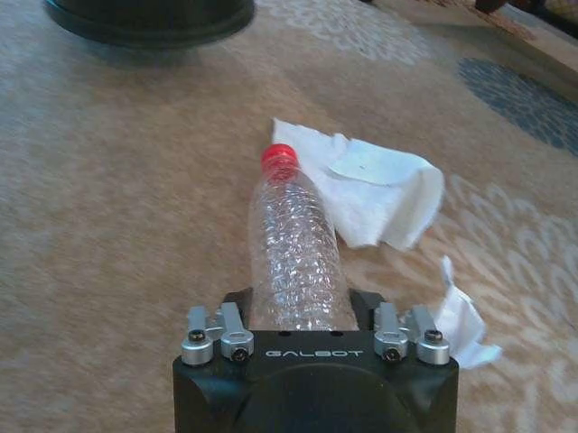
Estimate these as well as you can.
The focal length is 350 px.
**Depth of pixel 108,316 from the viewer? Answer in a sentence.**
In this image, the depth of pixel 108,316 is roughly 214 millimeters.

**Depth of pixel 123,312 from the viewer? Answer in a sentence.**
In this image, the depth of pixel 123,312 is roughly 218 millimeters.

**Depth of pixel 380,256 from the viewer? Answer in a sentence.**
In this image, the depth of pixel 380,256 is roughly 318 millimeters.

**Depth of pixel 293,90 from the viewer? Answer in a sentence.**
In this image, the depth of pixel 293,90 is roughly 473 millimeters.

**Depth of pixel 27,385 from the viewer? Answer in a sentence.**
In this image, the depth of pixel 27,385 is roughly 181 millimeters.

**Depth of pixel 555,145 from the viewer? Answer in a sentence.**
In this image, the depth of pixel 555,145 is roughly 626 millimeters.

